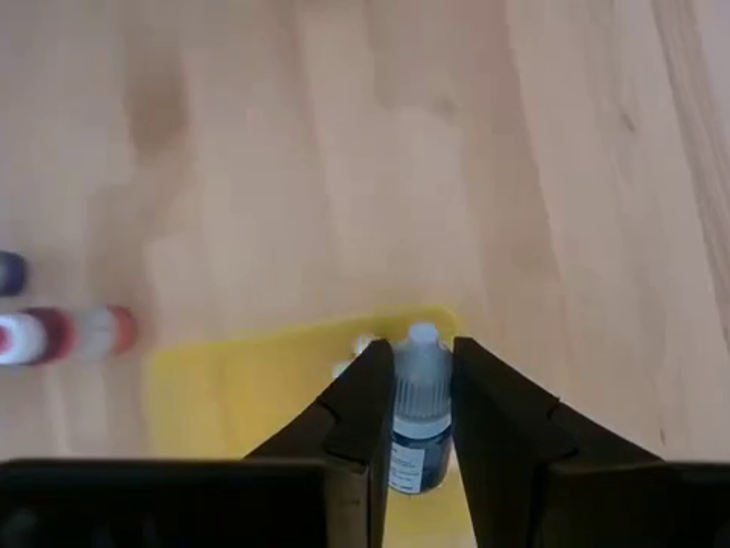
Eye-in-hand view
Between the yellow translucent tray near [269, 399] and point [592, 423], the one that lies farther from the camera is the yellow translucent tray near [269, 399].
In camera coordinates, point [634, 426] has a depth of 305 millimeters.
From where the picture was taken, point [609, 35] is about 320 millimeters away.
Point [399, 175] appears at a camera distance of 339 millimeters.
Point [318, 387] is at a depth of 340 millimeters.
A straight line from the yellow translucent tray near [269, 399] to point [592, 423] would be 301 millimeters long.
